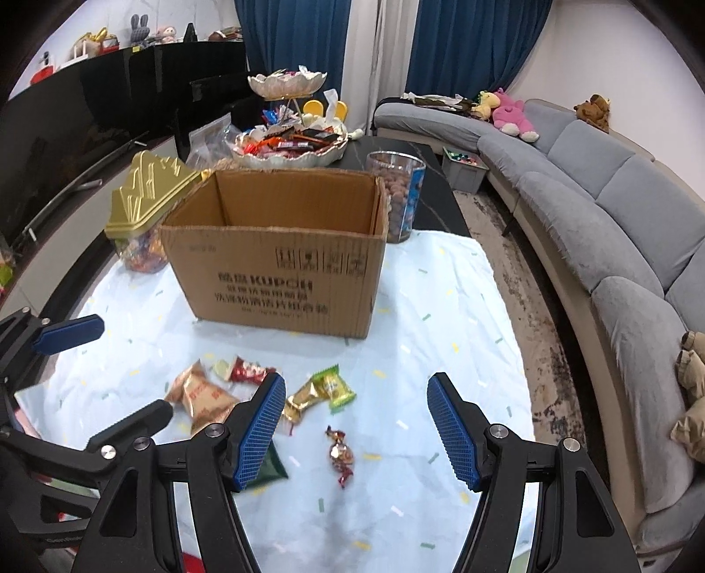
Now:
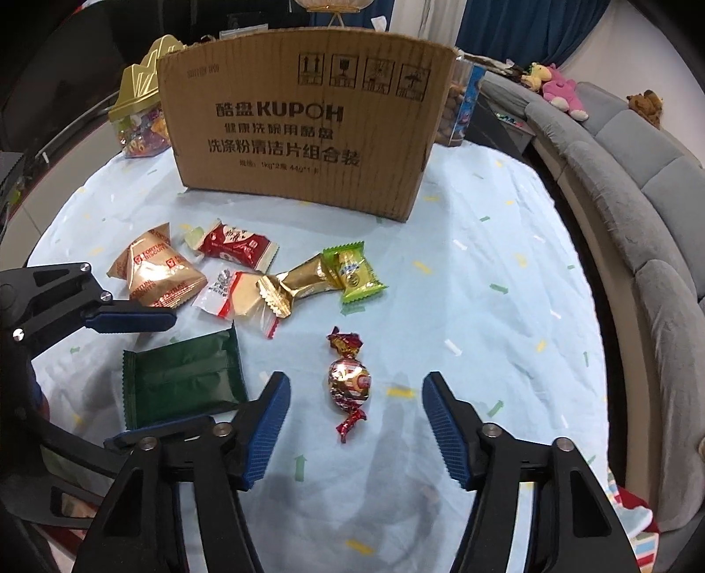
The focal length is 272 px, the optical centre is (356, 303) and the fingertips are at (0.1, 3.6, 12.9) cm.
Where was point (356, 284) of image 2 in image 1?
[337, 395]
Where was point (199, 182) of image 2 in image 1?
[209, 316]
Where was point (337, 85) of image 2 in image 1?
[305, 269]
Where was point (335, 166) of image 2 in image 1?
[311, 314]
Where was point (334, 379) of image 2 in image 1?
[332, 456]
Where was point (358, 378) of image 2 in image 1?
[346, 453]
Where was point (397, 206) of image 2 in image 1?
[358, 331]
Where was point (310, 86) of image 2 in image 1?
[287, 269]
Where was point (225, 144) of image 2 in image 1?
[229, 297]
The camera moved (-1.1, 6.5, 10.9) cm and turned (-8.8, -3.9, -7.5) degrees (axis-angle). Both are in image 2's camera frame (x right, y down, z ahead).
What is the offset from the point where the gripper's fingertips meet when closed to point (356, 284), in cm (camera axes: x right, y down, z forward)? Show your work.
Match in image 1: (337, 395)
Lens distortion: too large to triangulate
Estimated depth ≈ 17.8 cm
Right of the camera = (x − centre x) × depth / focal length = (356 − 356) × 17.8 / 272 = 0.0 cm
Down from the camera = (y − centre y) × depth / focal length = (284 − 303) × 17.8 / 272 = -1.2 cm
From the fingertips = (right, down, depth) − fingertips = (0.0, -1.2, 17.8) − (0.1, 3.6, 12.9) = (-0.1, -4.8, 4.9) cm
Between the fingers? no
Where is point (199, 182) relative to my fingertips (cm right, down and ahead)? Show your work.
Match in image 1: (209, 316)
Lens distortion: too large to triangulate
Estimated depth ≈ 22.0 cm
Right of the camera ≈ -15.8 cm
Down from the camera ≈ -12.1 cm
From the fingertips = (right, down, depth) − fingertips = (-15.8, -12.1, 22.0) − (0.1, 3.6, 12.9) = (-15.9, -15.7, 9.1) cm
Between the fingers? no
